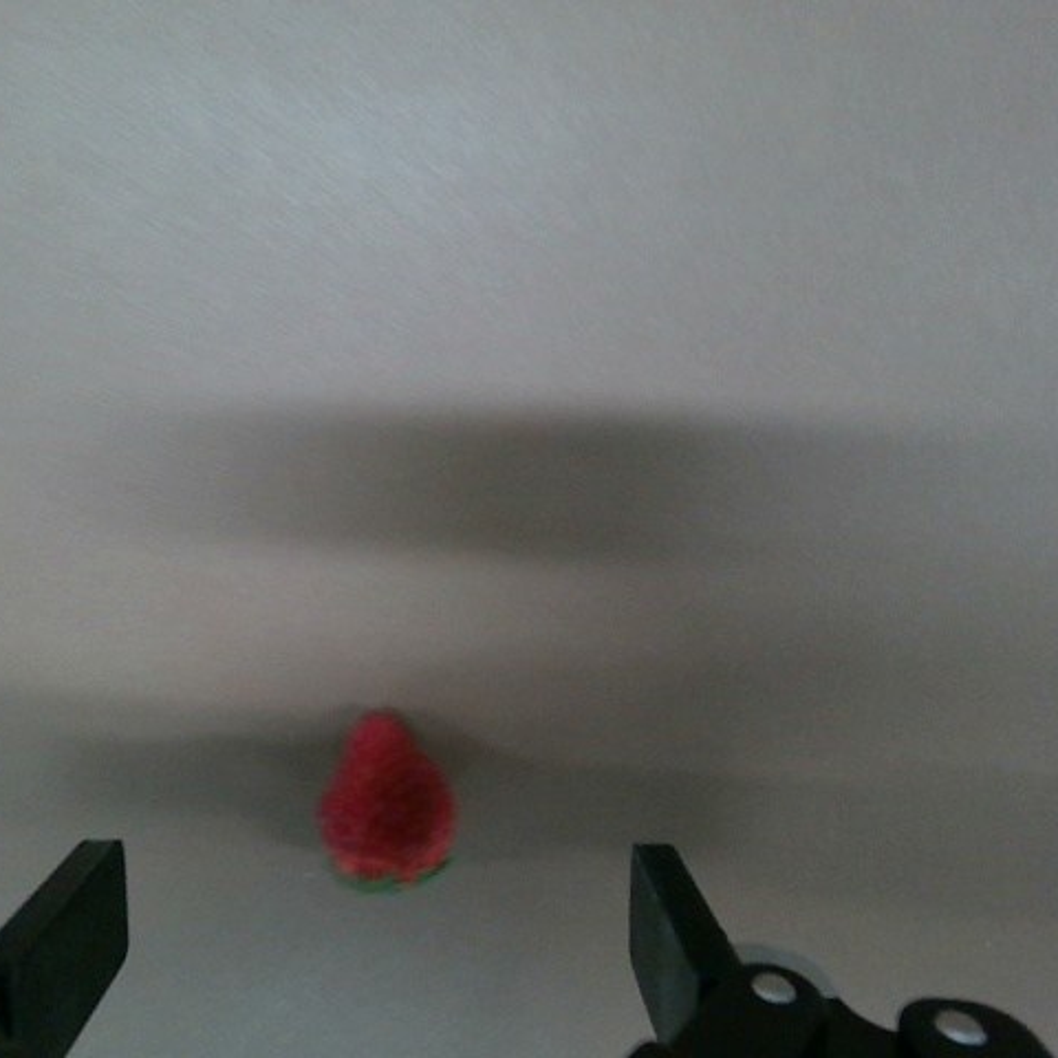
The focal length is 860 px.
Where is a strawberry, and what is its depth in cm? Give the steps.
Location: (386, 805)
Edges: (350, 733), (415, 880)
Apparent size = sqrt((415 - 350)^2 + (880 - 733)^2) = 161 px
Actual size ≈ 3.6 cm
Distance = focal length * actual size / apparent size = 860 * 3.6 / 161 = 19.2 cm
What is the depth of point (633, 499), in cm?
19.0
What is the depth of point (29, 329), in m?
0.183
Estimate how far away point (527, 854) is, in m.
0.213
